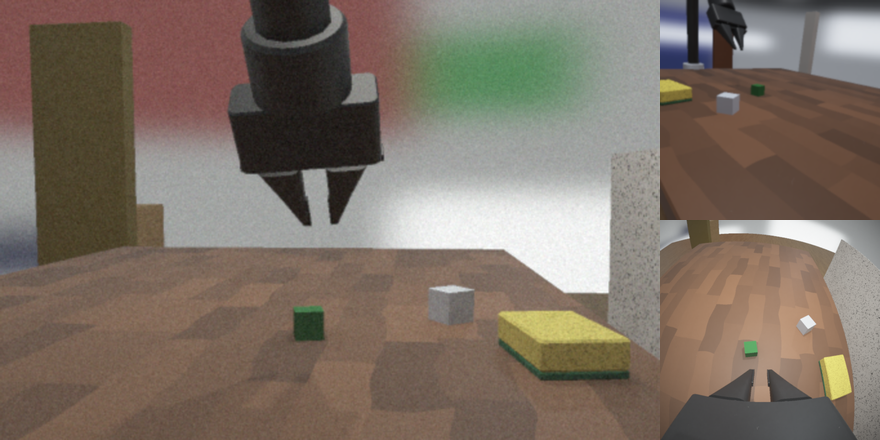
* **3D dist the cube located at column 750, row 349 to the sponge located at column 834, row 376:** 20 cm
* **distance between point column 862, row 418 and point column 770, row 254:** 96 cm
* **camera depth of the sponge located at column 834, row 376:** 23 cm
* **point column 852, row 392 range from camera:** 24 cm
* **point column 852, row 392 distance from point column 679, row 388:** 44 cm
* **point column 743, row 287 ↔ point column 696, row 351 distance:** 26 cm
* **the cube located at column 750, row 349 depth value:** 24 cm
